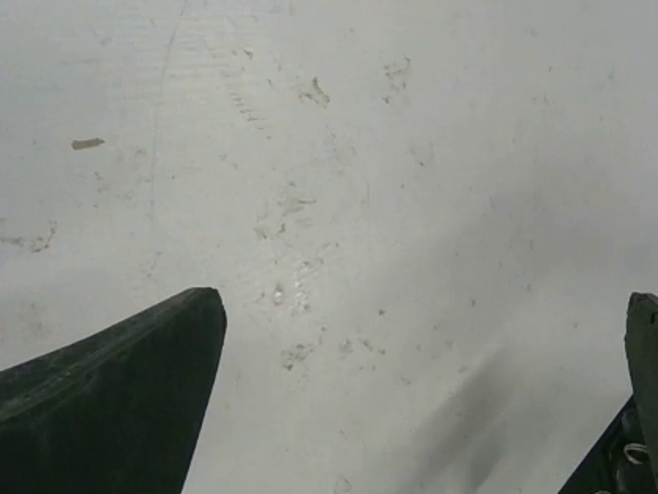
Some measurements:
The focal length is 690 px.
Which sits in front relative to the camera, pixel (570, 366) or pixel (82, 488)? pixel (82, 488)
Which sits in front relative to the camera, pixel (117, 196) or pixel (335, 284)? pixel (117, 196)
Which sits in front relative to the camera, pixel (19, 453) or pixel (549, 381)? pixel (19, 453)
